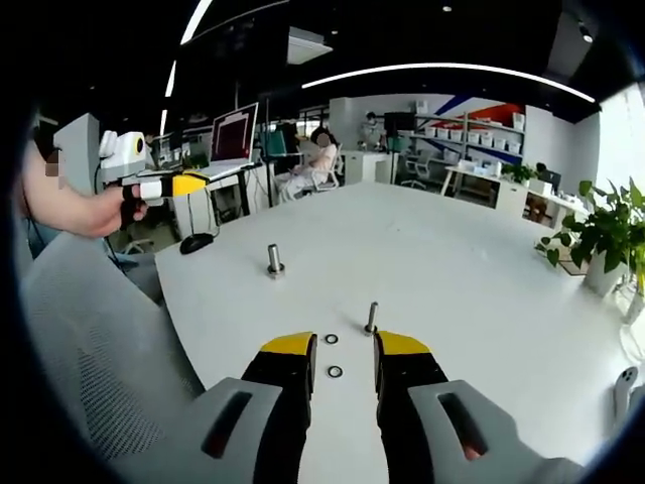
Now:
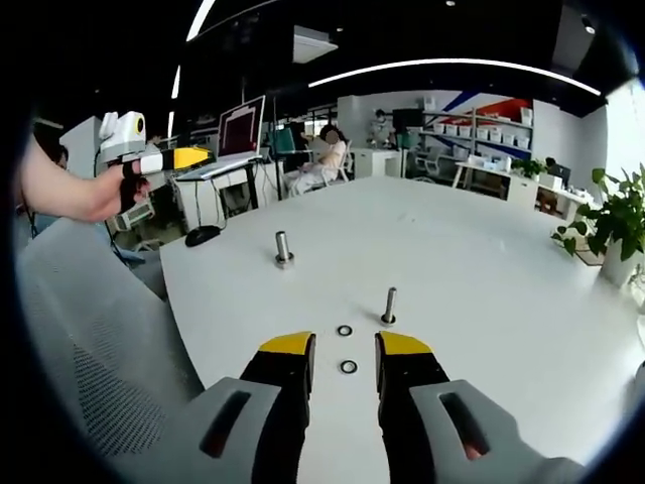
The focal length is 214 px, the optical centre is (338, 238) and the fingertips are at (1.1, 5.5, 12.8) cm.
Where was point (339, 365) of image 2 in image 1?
[326, 370]
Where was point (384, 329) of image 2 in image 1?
[368, 337]
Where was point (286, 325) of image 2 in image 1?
[280, 330]
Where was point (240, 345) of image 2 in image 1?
[237, 350]
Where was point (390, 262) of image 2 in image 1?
[378, 271]
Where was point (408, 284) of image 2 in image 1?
[392, 295]
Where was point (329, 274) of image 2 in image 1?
[318, 284]
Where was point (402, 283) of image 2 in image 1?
[386, 294]
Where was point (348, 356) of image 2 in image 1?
[334, 362]
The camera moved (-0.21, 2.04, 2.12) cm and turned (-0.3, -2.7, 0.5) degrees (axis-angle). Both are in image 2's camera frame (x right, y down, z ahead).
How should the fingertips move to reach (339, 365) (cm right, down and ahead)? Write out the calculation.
In image 1: (326, 370)
Lens distortion: too large to triangulate
Depth ≈ 19.7 cm
Right of the camera ≈ 0.1 cm
Down from the camera ≈ 13.4 cm
From the fingertips = (right, down, depth) − fingertips = (0.1, 13.4, 19.7) − (1.1, 5.5, 12.8) = (-1.0, 7.9, 6.9) cm
Between the fingers? no
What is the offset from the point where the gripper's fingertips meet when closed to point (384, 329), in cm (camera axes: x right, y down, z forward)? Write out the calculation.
In image 1: (368, 337)
Lens distortion: small
With the camera's turn undone = (368, 337) rotated by (0.3, 2.7, -0.5) degrees = (379, 336)
Shift in y = 336 − 329 = 7 px, too small to triangulate
Depth ≈ 24.1 cm
Right of the camera ≈ 5.7 cm
Down from the camera ≈ 11.1 cm
From the fingertips = (right, down, depth) − fingertips = (5.7, 11.1, 24.1) − (1.1, 5.5, 12.8) = (4.6, 5.6, 11.3) cm
Between the fingers? no
